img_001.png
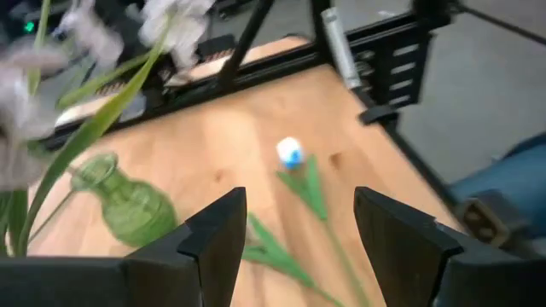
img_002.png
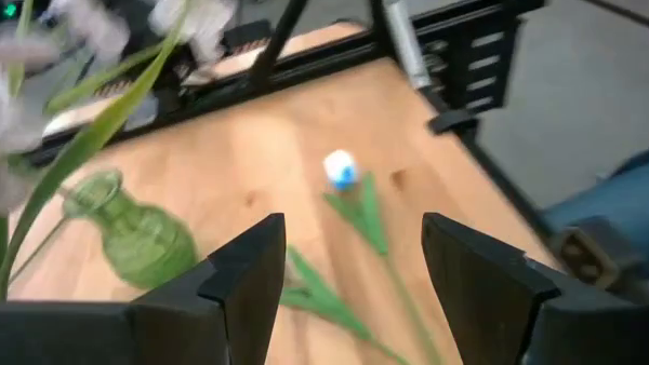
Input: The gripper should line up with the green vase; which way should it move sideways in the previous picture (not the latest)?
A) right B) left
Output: B)
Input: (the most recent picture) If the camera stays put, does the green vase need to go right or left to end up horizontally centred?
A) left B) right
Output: B)
